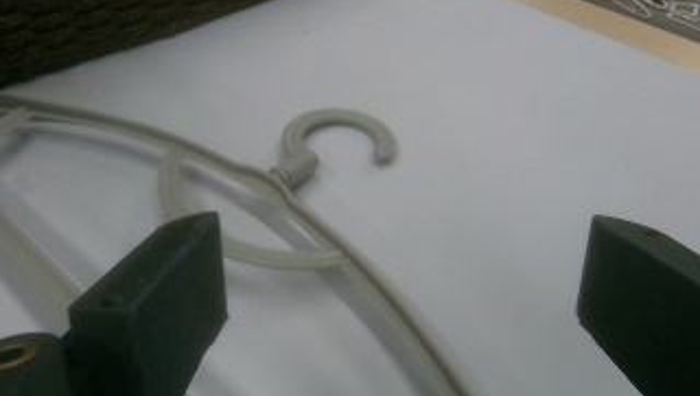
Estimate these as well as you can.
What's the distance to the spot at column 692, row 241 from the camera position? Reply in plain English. The range from the camera to the spot at column 692, row 241 is 0.228 m.
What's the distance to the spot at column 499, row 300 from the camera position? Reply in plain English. The range from the camera to the spot at column 499, row 300 is 0.206 m.
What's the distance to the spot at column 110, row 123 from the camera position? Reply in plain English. The range from the camera to the spot at column 110, row 123 is 0.280 m.
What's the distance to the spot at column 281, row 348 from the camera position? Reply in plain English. The range from the camera to the spot at column 281, row 348 is 0.191 m.
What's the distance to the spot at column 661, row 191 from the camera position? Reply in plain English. The range from the camera to the spot at column 661, row 191 is 0.251 m.
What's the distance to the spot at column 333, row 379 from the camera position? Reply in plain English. The range from the camera to the spot at column 333, row 379 is 0.182 m.
